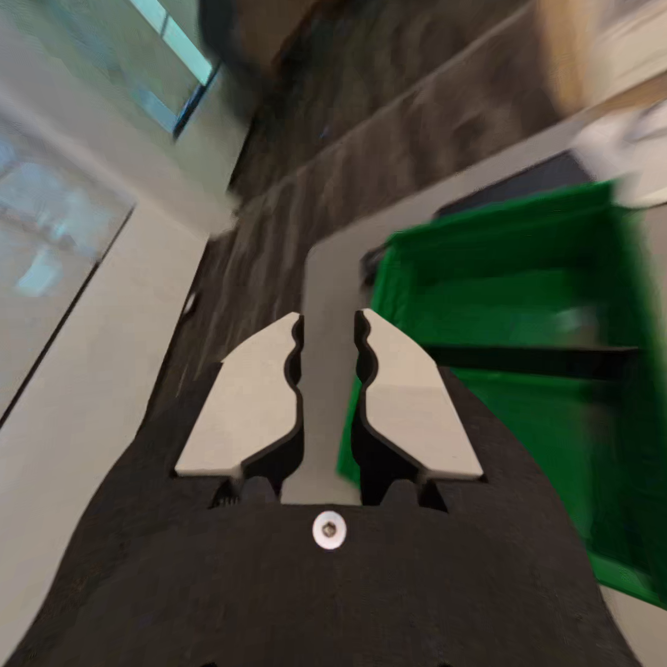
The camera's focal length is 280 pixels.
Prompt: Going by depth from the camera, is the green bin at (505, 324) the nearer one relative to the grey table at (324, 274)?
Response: yes

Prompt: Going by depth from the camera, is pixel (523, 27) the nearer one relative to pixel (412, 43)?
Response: yes

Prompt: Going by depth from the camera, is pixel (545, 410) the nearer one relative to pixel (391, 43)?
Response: yes

